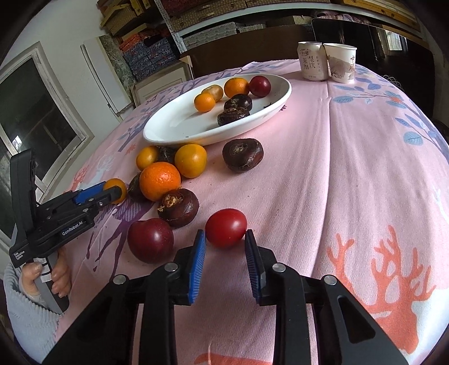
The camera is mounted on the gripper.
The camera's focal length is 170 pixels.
> which is nearer, the dark red plum or the can
a. the can
b. the dark red plum
b.
> Hey, how wide's the red tomato?
a. 0.052 m
b. 0.027 m
b.
